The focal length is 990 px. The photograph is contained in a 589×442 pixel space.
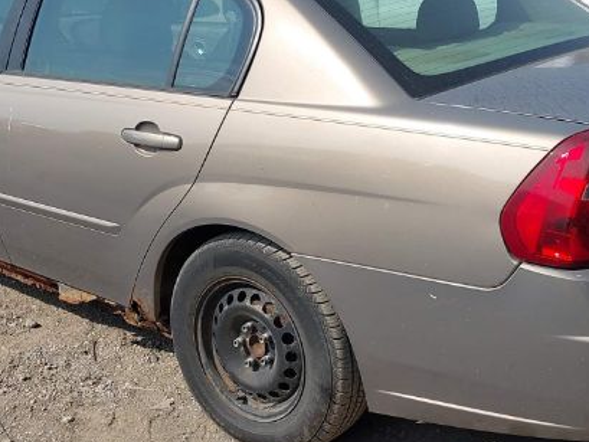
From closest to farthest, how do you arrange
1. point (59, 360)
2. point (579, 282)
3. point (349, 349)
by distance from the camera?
point (579, 282)
point (349, 349)
point (59, 360)

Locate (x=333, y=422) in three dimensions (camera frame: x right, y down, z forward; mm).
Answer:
(112, 587, 2897)

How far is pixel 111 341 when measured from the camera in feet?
13.0

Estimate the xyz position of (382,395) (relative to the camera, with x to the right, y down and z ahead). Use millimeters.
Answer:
(242, 482, 2756)

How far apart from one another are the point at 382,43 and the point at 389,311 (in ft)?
2.61

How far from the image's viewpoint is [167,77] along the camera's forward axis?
10.4ft

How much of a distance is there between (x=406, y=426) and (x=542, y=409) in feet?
2.67

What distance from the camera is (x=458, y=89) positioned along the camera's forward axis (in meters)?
2.73

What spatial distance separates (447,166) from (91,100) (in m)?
1.37

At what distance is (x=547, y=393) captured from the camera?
8.15 feet

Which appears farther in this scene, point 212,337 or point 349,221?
point 212,337

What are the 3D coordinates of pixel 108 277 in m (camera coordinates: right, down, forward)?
(-0.64, 0.19, 3.40)

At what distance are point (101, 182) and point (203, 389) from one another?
0.76 m

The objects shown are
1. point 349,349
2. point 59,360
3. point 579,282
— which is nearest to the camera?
point 579,282

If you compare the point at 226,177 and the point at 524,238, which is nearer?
the point at 524,238

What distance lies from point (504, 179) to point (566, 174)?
0.14 meters

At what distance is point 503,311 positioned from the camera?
96.7 inches

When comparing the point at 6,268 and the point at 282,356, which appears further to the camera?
the point at 6,268

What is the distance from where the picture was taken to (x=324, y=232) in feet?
8.83

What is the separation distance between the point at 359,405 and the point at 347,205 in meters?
0.63

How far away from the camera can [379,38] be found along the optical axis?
2914 millimetres

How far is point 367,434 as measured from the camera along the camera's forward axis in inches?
127

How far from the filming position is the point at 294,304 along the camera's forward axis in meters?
2.83
